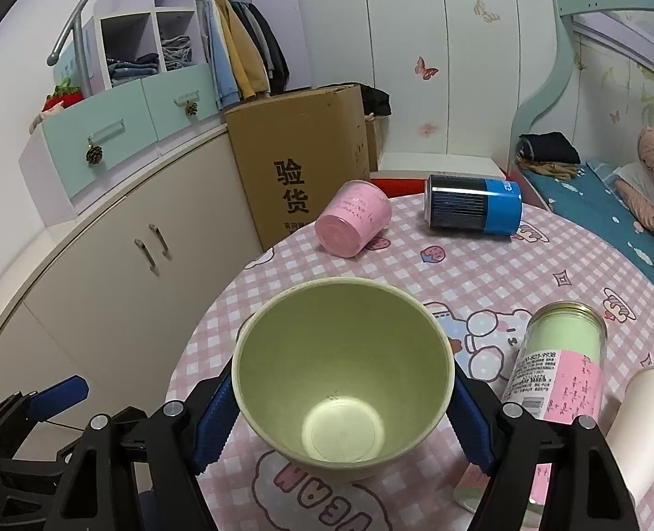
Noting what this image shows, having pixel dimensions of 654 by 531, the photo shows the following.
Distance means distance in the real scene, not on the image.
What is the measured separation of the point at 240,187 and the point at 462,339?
1039 millimetres

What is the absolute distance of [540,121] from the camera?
3.527 feet

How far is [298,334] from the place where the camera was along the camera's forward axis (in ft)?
0.423

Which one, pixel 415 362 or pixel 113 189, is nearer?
pixel 415 362

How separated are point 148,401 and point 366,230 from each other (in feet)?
2.642

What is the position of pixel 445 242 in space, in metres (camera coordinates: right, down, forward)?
(0.133, -0.028, 0.302)

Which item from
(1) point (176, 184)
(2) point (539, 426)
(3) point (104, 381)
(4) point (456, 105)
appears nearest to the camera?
(2) point (539, 426)

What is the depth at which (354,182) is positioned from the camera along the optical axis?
309 millimetres

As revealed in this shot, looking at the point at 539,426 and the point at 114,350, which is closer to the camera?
the point at 539,426

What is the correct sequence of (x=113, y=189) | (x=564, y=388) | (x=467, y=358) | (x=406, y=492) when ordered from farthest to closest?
(x=113, y=189), (x=467, y=358), (x=406, y=492), (x=564, y=388)

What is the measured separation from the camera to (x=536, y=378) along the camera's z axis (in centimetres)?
11.1

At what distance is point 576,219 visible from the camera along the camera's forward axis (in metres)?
0.743

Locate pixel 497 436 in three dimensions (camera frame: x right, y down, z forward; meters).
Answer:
(0.049, 0.049, 0.060)

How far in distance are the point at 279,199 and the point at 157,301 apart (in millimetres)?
581

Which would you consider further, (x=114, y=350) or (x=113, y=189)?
(x=113, y=189)

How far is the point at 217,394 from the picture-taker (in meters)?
0.085

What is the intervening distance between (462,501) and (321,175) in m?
0.963

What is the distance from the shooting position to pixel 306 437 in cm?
13.5

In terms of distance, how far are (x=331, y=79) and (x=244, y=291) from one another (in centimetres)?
145.3

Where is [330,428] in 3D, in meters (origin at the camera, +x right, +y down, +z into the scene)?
(0.001, 0.090, 0.140)

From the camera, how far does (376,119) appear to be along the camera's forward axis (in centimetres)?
127.4

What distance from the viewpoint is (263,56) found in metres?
1.042

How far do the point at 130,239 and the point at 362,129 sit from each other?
2.913ft
